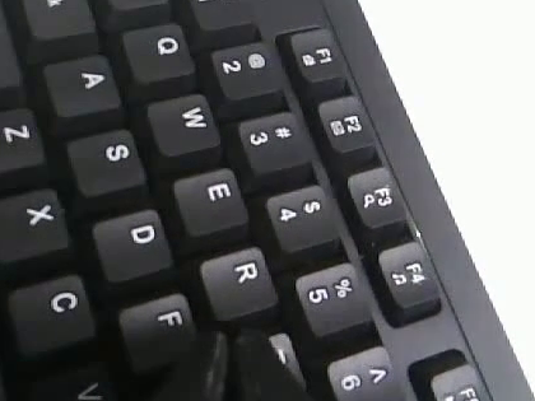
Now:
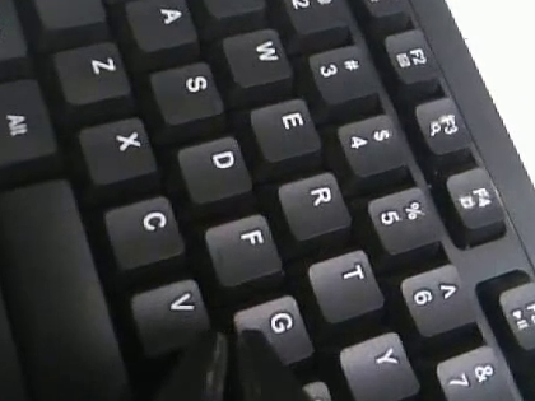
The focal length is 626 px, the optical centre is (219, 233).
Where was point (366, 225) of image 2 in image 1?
[293, 304]
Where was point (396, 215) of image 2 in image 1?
[325, 293]
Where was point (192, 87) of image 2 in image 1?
[113, 156]
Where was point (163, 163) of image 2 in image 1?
[77, 238]
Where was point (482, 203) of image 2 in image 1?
[415, 279]
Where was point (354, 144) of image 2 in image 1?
[283, 216]
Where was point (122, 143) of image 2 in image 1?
[33, 216]
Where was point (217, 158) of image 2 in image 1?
[136, 232]
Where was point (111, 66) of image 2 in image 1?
[25, 134]
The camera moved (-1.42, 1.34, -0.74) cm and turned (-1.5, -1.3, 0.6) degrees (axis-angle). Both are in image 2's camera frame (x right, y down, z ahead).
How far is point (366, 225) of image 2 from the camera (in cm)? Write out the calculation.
In image 1: (293, 304)
Lens distortion: small
Without the rotation = (293, 304) rotated by (1.5, 1.3, -0.6) degrees = (308, 287)
Shift in y = 287 − 225 = 62 px
Pixels from centre = 287 − 233 = 54 px
Depth = (focal length × move down − pixels from centre × move ahead) / shift = (626 × 1.34 − 54 × (-0.74)) / 62 = (838.84 − (-39.96)) / 62 = 878.8 / 62 = 14.2 cm
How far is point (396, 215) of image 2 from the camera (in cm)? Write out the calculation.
In image 1: (325, 293)
Lens distortion: small
Without the rotation = (325, 293) rotated by (1.5, 1.3, -0.6) degrees = (340, 276)
Shift in y = 276 − 215 = 61 px
Pixels from centre = 276 − 233 = 43 px
Depth = (focal length × move down − pixels from centre × move ahead) / shift = (626 × 1.34 − 43 × (-0.74)) / 61 = (838.84 − (-31.82)) / 61 = 870.66 / 61 = 14.3 cm
